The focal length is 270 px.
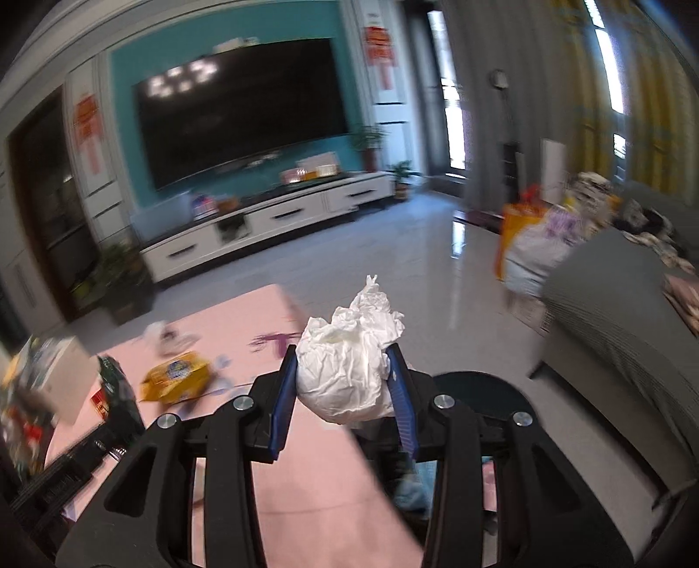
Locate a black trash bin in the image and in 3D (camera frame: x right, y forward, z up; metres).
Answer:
(476, 389), at (0.187, 0.335, -0.152)

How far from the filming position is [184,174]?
165.7 cm

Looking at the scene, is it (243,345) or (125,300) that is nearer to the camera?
(243,345)

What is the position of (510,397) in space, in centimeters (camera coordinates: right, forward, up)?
(22.6, 29.9, -15.7)

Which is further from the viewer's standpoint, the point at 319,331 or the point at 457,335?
the point at 457,335

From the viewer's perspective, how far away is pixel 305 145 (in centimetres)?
199.4

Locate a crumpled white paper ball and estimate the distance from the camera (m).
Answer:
(350,363), 0.105 m

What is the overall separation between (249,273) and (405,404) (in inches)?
68.63

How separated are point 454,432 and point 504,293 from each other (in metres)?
1.241

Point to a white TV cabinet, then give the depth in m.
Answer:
(271, 223), 1.889 m

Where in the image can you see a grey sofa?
(621,323)

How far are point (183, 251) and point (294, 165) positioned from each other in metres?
1.108

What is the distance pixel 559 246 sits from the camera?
692mm

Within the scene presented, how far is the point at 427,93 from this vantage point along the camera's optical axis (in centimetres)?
217.7

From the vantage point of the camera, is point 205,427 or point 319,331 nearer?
point 205,427

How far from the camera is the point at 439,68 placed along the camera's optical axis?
1973mm

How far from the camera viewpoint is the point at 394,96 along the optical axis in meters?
2.082

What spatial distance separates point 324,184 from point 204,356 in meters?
1.728

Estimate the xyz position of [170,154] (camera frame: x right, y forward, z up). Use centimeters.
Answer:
(-132.9, 153.3, 97.1)

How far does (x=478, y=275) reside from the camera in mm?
1252

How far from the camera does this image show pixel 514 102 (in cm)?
125.5
